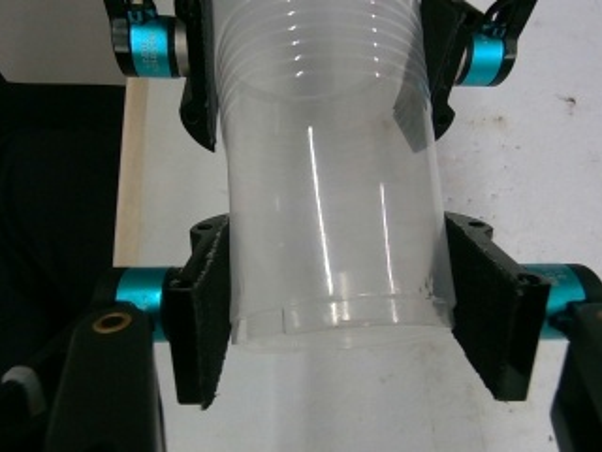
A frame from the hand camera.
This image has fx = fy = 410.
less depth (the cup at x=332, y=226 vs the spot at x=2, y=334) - The cup at x=332, y=226
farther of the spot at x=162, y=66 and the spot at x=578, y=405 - The spot at x=162, y=66
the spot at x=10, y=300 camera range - 309 mm
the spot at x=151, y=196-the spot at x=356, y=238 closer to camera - The spot at x=356, y=238
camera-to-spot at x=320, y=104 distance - 85 mm
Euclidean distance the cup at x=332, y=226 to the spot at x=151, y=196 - 168 mm
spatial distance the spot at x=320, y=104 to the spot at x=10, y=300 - 331 mm
